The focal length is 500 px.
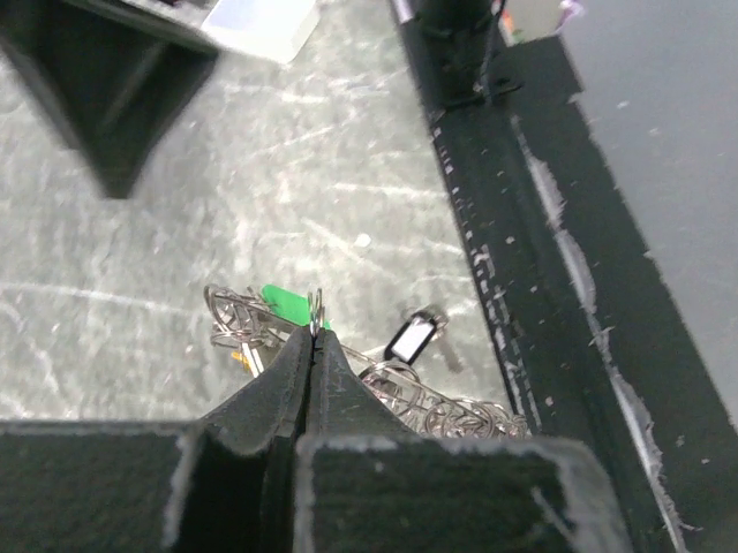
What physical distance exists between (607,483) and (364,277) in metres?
0.350

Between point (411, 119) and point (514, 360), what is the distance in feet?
0.726

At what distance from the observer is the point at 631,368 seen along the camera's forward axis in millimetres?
326

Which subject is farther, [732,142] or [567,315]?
[732,142]

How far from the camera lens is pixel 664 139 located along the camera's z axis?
1.262 feet

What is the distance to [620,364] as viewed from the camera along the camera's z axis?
32.7 cm

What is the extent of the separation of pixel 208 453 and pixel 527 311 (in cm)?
33.9

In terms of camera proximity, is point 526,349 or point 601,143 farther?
point 601,143

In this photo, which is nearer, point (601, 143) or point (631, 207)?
point (631, 207)

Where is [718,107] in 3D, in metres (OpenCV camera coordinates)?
(0.262, -0.127, 0.388)

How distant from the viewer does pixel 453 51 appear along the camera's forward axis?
43.8 centimetres

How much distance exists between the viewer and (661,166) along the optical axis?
1.236ft

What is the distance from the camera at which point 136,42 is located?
0.164m

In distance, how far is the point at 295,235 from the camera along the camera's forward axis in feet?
1.330

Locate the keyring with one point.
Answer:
(315,307)

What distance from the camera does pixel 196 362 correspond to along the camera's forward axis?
0.376 metres

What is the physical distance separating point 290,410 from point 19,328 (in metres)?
0.440

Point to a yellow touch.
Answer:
(247, 358)

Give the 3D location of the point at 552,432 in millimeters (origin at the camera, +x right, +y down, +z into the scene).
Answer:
(116, 99, 321)
